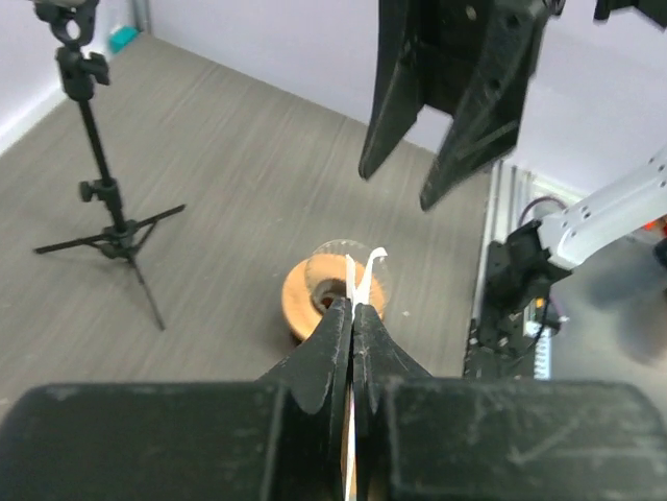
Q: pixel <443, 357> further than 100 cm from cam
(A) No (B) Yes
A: (A) No
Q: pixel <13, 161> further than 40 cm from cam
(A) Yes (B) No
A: (A) Yes
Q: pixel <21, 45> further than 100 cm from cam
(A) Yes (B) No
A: (B) No
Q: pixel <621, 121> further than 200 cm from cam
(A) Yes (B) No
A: (B) No
